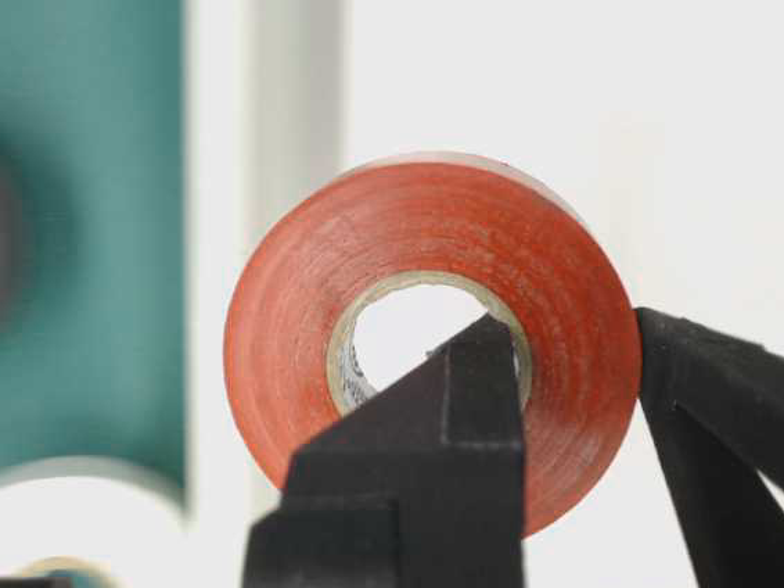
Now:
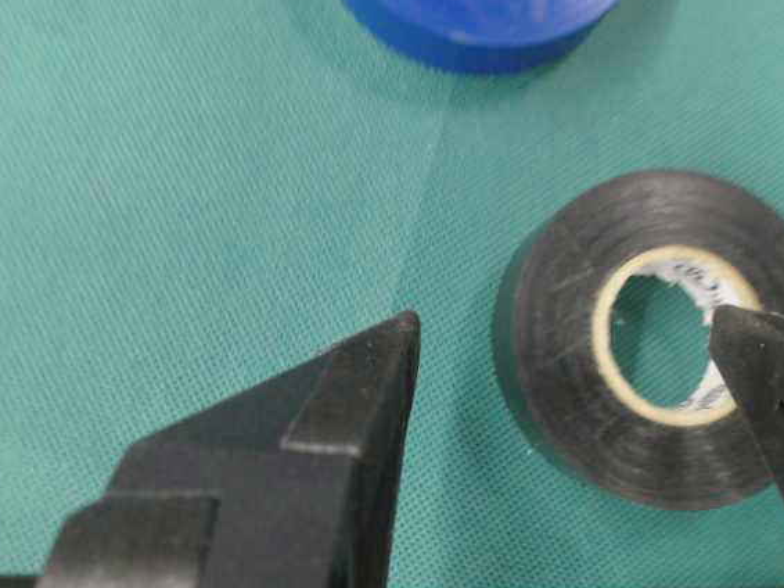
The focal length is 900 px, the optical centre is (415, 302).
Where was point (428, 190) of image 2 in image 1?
out of view
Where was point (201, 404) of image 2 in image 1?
out of view
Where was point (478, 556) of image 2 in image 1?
out of view
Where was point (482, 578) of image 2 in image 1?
out of view
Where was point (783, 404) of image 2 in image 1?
on the gripper
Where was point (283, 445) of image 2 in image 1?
on the gripper
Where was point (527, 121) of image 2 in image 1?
out of view
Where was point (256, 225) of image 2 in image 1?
out of view
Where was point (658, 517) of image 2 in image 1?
out of view
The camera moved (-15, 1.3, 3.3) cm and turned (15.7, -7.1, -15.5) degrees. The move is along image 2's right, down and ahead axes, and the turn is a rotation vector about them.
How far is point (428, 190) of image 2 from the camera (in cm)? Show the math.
In image 1: out of view, so can't triangulate
Estimated depth ≈ 19.7 cm
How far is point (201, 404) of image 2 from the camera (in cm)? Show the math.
In image 1: out of view, so can't triangulate
Estimated depth ≈ 18.5 cm
